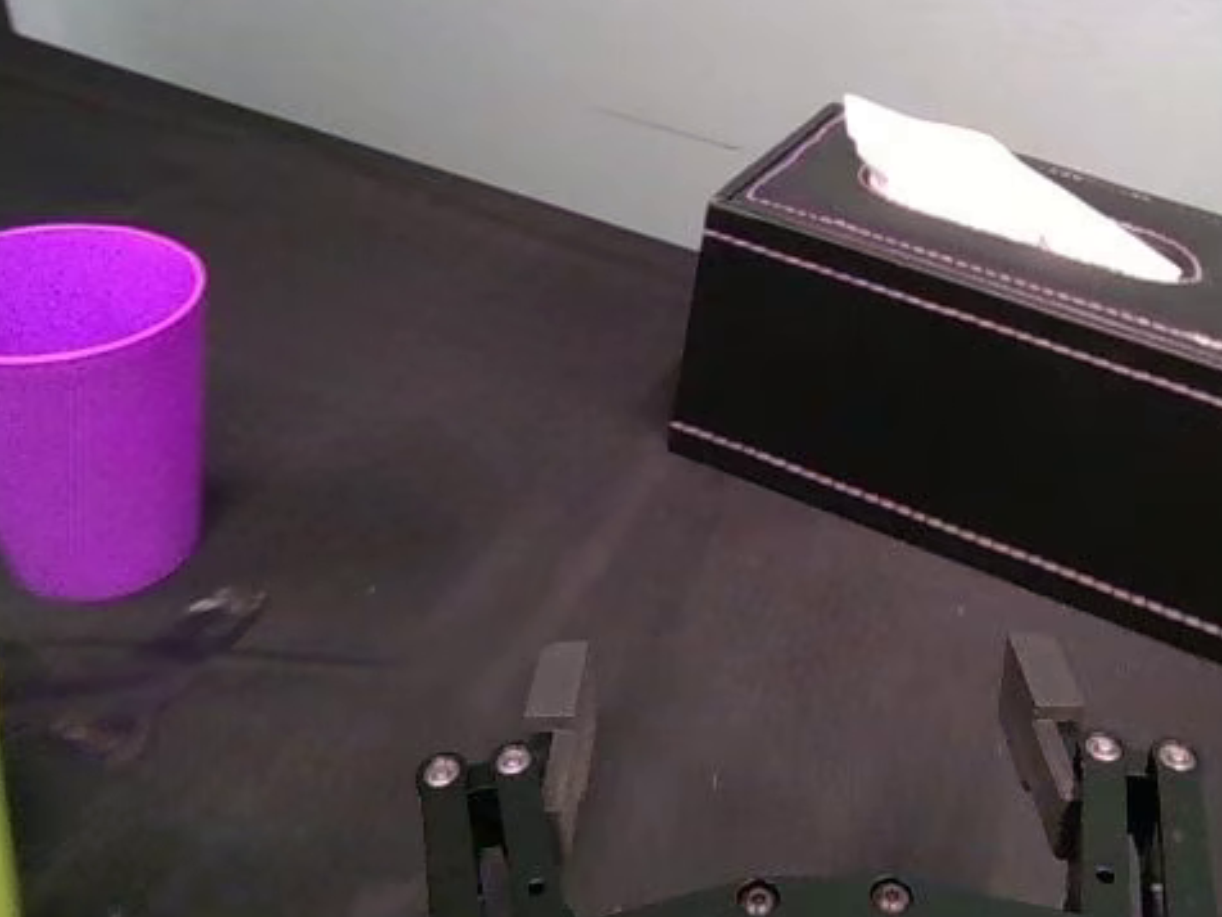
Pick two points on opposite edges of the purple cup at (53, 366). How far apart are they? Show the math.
True size ≈ 9.4 cm
Edge pixels: (53, 224), (53, 594)
Size in pixels = 594 - 224 = 370 px
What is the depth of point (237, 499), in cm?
29.7
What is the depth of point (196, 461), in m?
0.266
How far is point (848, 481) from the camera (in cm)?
33.0
